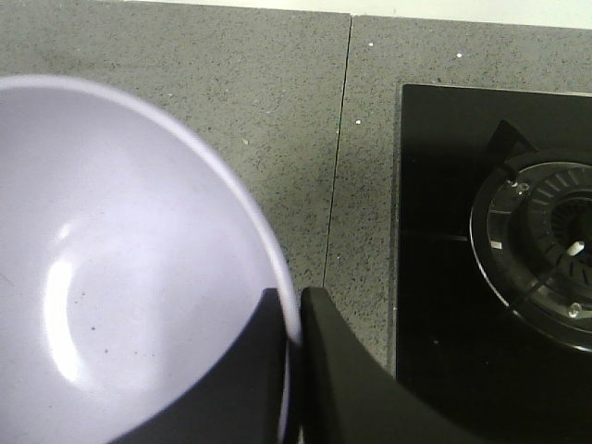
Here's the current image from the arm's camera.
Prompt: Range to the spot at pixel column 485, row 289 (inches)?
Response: 14.5 in

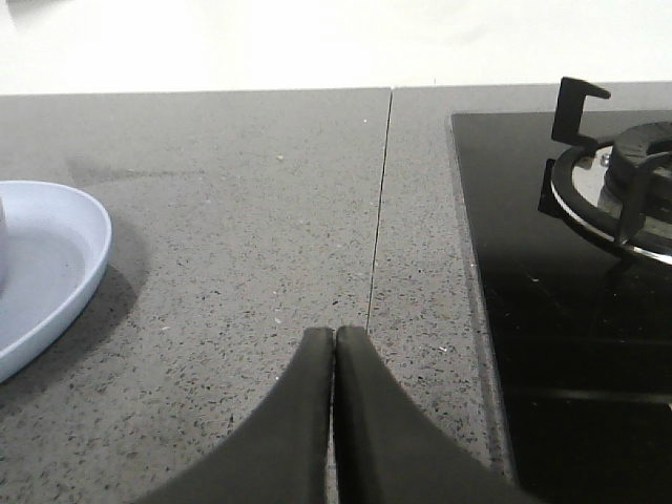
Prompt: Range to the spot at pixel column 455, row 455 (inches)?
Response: 2.7 in

